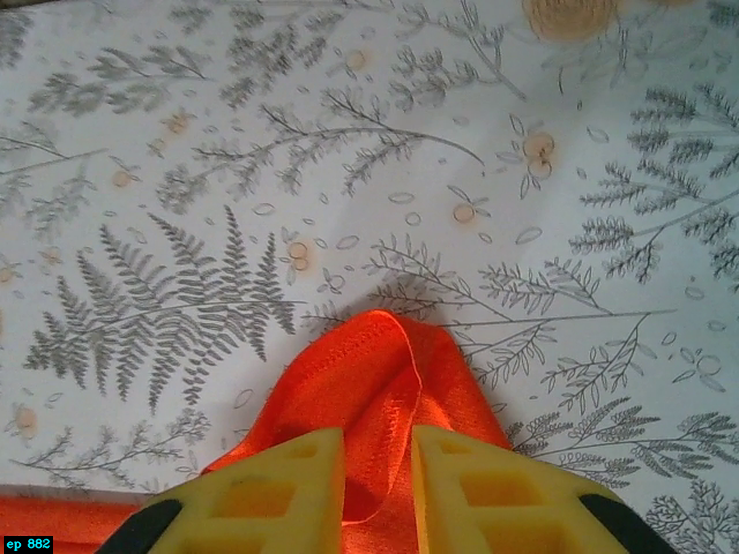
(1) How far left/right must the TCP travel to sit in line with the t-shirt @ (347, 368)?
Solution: left by 11mm
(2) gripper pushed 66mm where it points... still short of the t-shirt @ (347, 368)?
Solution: yep
